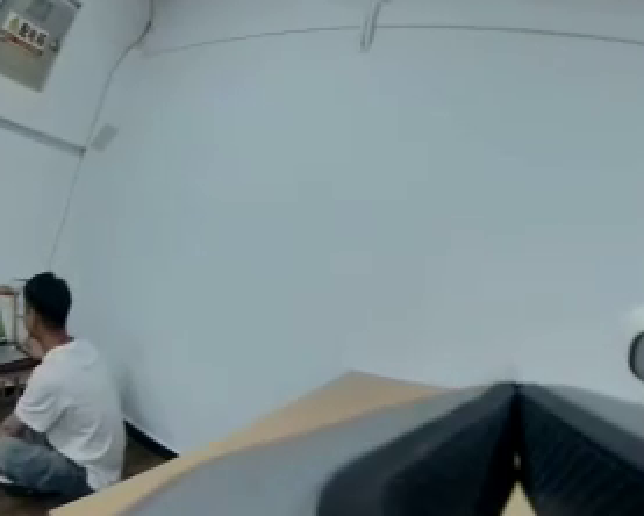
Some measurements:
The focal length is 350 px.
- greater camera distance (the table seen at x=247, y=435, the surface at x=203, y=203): the surface at x=203, y=203
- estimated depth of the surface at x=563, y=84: 0.900 m
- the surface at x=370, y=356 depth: 1.215 m
